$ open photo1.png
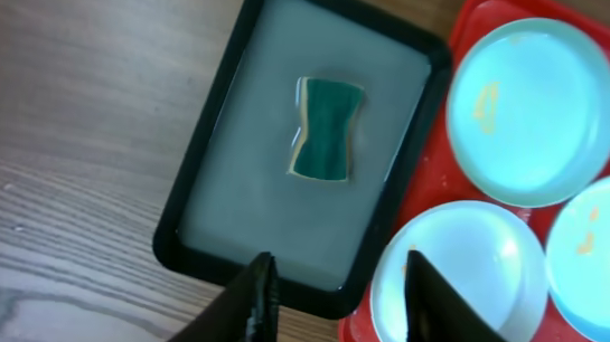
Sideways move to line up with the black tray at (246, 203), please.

8.9 centimetres to the left

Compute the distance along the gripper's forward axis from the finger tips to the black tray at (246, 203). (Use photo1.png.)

Roughly 20.8 centimetres

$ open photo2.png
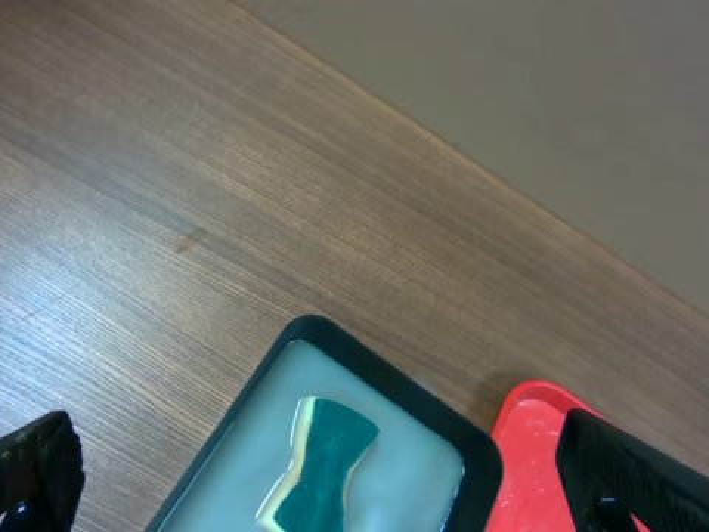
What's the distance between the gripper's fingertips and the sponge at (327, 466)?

Roughly 24.1 centimetres

